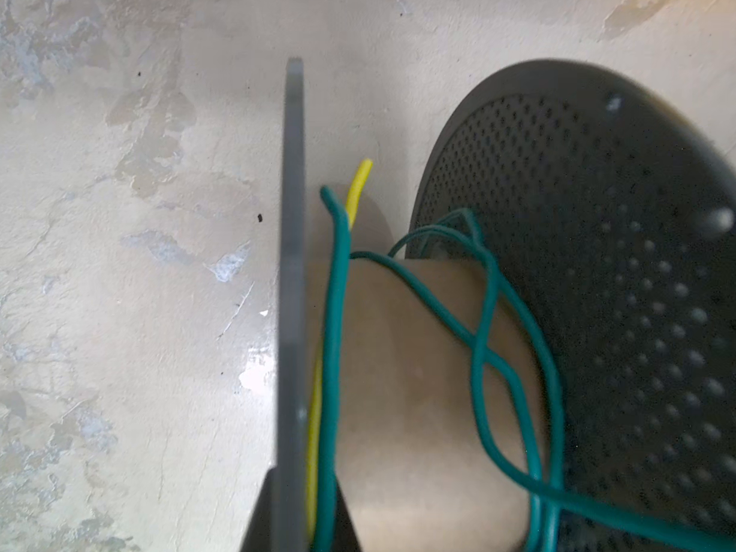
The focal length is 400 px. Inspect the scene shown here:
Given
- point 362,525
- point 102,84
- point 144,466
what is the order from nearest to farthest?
point 362,525 < point 102,84 < point 144,466

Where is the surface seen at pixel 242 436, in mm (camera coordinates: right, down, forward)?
(-84, 98, 255)

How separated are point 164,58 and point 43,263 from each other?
13.1 cm

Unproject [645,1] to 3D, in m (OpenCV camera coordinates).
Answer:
(0.140, -0.133, 0.230)

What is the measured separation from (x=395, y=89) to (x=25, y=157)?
208mm

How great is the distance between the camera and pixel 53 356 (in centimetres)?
22.3

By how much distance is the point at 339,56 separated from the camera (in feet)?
0.689

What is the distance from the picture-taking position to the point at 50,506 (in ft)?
0.809

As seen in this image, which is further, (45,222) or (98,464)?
(98,464)

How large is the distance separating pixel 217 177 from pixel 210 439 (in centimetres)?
15.7

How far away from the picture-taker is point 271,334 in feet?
0.794

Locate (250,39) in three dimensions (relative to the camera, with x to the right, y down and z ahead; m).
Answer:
(-0.063, -0.116, 0.201)

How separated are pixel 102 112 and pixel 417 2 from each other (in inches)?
6.93

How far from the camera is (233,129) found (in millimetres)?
210

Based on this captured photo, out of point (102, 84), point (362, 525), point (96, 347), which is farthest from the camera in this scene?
point (96, 347)

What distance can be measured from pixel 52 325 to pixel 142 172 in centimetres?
10.6

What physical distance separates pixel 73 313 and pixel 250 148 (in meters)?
0.143

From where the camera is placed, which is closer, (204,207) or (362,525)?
(362,525)

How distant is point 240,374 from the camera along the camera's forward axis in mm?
245

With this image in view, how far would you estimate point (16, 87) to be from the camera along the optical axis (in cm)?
18.6

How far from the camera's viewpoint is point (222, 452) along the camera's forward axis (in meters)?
0.256

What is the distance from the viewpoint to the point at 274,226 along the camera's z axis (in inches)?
8.89

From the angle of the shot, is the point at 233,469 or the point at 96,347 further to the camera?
the point at 233,469
